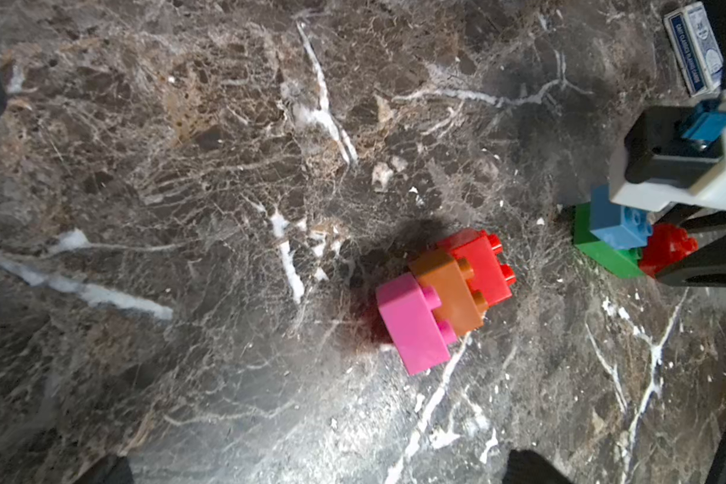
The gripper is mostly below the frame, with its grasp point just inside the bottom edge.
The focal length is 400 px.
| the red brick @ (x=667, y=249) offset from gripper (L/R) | Right 25.1 centimeters |
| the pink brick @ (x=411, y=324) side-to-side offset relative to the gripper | Right 4.1 centimeters |
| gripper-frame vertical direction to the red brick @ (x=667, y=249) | Down |
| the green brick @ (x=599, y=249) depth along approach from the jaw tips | 18.9 centimeters |
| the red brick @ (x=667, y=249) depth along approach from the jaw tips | 18.5 centimeters |
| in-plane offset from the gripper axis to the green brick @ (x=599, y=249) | Right 20.5 centimeters and down 4.3 centimeters |
